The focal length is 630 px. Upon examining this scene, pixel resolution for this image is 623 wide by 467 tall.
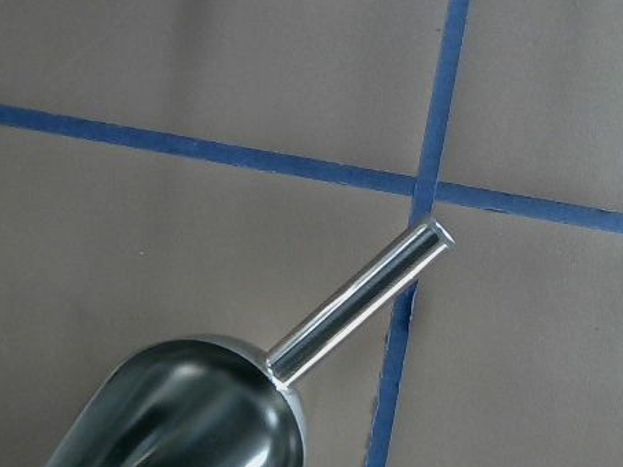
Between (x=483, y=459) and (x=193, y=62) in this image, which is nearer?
(x=483, y=459)

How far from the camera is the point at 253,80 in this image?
1.067 feet

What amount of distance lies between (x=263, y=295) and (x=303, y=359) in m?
0.059

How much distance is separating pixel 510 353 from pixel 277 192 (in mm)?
142

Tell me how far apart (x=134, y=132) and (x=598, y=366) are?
26.1 centimetres

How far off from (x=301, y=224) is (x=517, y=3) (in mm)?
156

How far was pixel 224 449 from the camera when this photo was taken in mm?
285

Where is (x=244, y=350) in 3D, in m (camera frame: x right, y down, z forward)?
(-0.029, 0.050, 0.272)

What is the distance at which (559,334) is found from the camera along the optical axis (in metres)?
0.308

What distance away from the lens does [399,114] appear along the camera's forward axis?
0.319m

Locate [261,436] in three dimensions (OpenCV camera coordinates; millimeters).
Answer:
(-22, 91, 283)

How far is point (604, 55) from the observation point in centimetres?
31.4

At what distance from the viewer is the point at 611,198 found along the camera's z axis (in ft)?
1.017

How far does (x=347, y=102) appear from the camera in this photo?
32.1cm

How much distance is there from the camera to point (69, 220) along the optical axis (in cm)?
32.8

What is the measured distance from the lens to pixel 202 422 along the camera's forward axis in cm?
28.5

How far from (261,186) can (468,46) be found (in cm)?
12.6

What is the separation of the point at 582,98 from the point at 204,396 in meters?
0.233

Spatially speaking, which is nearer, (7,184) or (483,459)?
(483,459)

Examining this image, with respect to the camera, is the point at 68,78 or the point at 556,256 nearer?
the point at 556,256

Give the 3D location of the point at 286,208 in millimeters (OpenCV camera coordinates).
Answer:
(-12, -13, 321)
